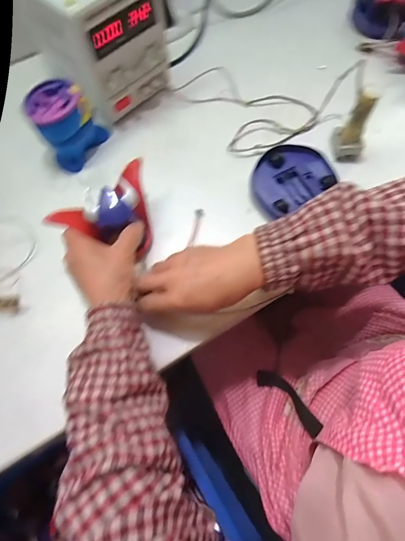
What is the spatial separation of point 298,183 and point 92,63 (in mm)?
308

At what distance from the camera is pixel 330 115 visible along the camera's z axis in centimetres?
47.9

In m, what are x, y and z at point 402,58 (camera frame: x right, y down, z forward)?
(0.325, -0.344, 0.504)

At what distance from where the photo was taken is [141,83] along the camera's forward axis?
0.47m

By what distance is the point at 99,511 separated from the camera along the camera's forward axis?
213 millimetres

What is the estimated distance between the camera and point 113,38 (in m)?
0.39

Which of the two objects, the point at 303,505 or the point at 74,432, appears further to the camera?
the point at 74,432

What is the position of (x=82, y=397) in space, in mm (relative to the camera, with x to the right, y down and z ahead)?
(-97, 103, 251)

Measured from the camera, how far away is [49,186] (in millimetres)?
441

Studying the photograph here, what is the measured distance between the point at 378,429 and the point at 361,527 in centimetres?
6.5

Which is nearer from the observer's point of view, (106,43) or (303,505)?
(303,505)

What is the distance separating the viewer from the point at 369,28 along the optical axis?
1.754 feet

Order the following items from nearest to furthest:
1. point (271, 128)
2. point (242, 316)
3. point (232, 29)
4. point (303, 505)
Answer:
1. point (303, 505)
2. point (242, 316)
3. point (271, 128)
4. point (232, 29)

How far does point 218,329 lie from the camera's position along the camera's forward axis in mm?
364

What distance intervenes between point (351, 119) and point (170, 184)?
0.25 meters

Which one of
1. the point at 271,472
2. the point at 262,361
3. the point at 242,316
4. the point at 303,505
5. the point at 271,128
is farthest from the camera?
the point at 262,361

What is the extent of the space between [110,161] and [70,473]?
15.28 inches

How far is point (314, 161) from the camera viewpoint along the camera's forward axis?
41.2cm

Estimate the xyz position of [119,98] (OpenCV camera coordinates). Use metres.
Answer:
(-0.125, -0.259, 0.468)

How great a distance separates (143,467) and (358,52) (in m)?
0.67

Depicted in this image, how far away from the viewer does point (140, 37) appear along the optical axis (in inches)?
16.64

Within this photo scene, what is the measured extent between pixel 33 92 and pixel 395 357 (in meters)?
0.51
